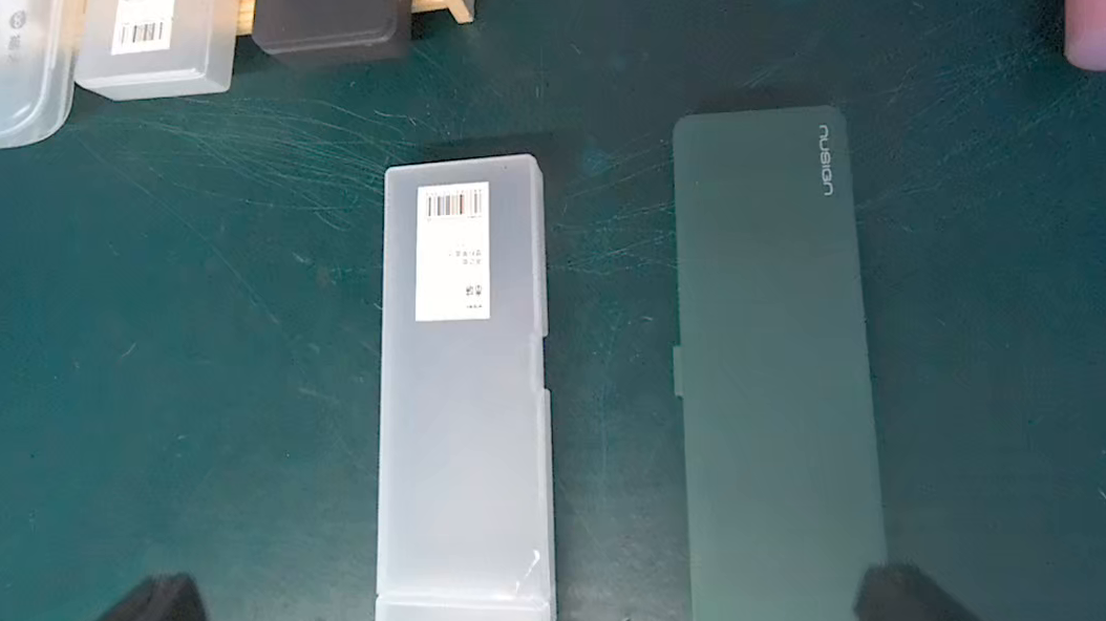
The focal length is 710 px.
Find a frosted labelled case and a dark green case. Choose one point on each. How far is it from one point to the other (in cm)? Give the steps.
Frosted labelled case: pixel (464, 429), depth: about 29.6 cm
Dark green case: pixel (771, 306), depth: about 28.2 cm
Difference in the image plane: about 13.3 cm
Depth difference = 29.6 - 28.2 = 1.4 cm
Distance = sqrt(difference in the image plane^2 + depth difference^2) = sqrt(13.3^2 + 1.4^2) = 13.4 cm
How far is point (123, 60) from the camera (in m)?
0.343
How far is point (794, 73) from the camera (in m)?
0.320
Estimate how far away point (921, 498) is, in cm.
27.4
